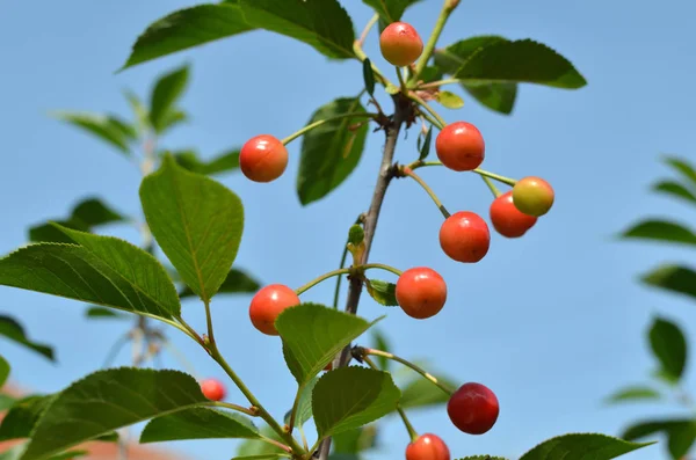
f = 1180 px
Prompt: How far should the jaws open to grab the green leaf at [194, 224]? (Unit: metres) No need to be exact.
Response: 0.03 metres

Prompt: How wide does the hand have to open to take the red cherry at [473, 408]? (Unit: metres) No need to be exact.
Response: 0.02 metres

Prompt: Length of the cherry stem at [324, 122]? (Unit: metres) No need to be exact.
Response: 0.04 metres

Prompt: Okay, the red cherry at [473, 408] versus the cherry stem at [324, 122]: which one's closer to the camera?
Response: the red cherry

